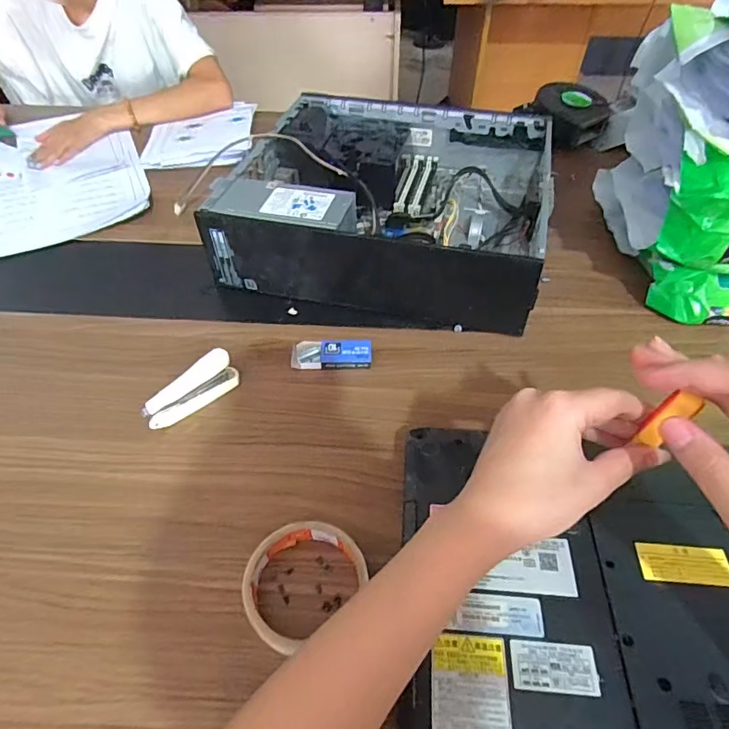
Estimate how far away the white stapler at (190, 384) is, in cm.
45.9
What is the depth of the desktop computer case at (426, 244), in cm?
63.7
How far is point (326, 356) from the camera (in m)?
0.502
